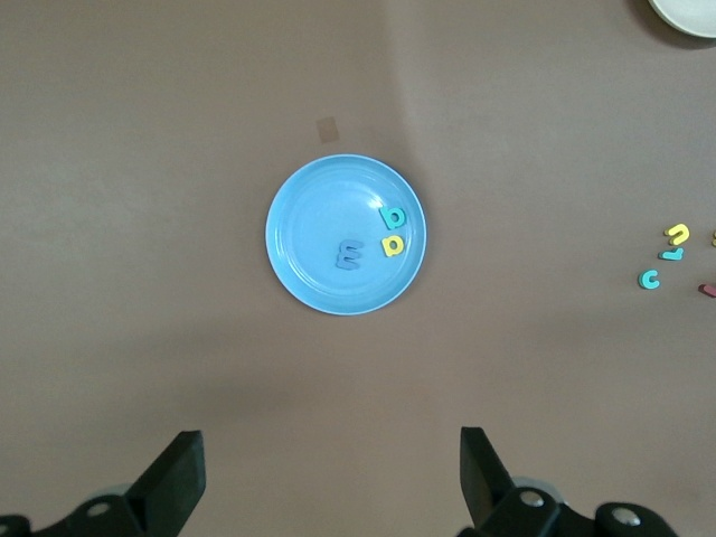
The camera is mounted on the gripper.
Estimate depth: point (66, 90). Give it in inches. 20.8in
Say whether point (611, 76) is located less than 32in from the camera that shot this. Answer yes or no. Yes
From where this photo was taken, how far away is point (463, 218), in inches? 22.0in
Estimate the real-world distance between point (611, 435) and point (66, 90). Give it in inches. 33.3in
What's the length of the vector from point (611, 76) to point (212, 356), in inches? 24.7in
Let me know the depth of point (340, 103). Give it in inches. 21.2in
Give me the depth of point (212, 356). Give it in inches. 22.5in
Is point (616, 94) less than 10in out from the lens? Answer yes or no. No
